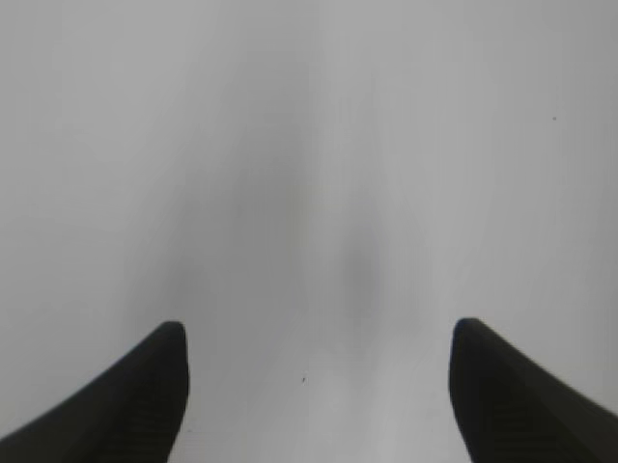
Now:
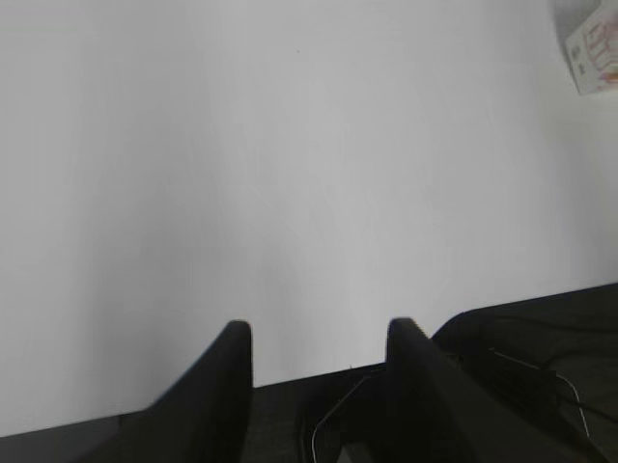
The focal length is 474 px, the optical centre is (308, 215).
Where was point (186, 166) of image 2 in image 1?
out of view
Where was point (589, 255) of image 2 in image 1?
out of view
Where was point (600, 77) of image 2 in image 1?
out of view
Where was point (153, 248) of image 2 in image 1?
out of view
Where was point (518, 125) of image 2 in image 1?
out of view
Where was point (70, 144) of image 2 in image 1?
out of view
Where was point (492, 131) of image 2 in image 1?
out of view
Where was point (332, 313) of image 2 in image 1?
out of view
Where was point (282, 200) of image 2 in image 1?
out of view
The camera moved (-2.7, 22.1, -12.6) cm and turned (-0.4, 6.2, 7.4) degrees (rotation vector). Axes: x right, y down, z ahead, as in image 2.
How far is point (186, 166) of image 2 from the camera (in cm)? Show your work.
Match in image 1: out of view, so can't triangulate
Estimated depth ≈ 38.6 cm
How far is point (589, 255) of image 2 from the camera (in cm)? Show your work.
Match in image 1: out of view, so can't triangulate
Estimated depth ≈ 37.9 cm
